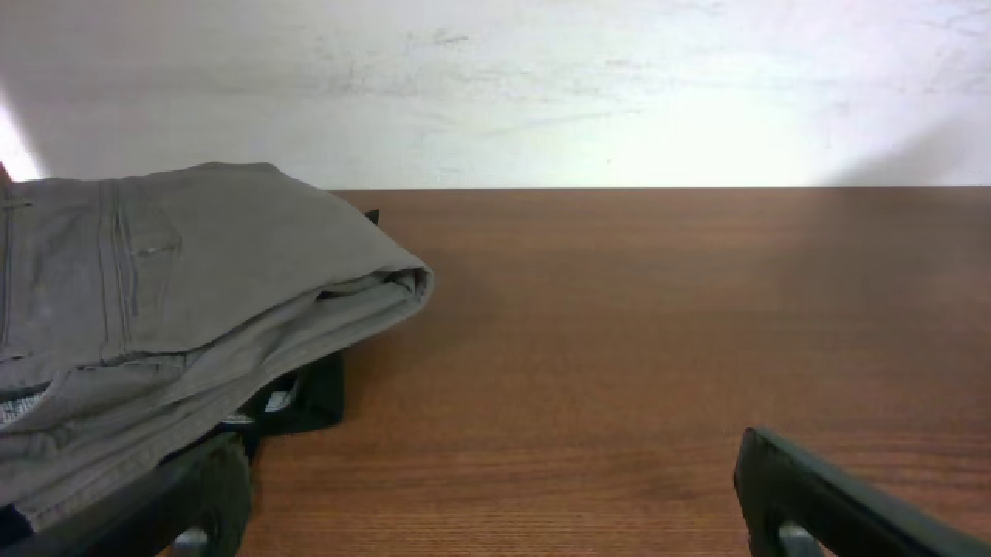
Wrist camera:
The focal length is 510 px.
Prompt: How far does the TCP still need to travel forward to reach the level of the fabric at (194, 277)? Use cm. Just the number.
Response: 20.2

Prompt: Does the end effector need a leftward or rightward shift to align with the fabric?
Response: left

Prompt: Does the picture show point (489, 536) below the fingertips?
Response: yes

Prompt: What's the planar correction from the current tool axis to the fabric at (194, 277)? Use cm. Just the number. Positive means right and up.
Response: [-18.4, -6.1]

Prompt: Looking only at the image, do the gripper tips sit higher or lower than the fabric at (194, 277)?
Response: lower

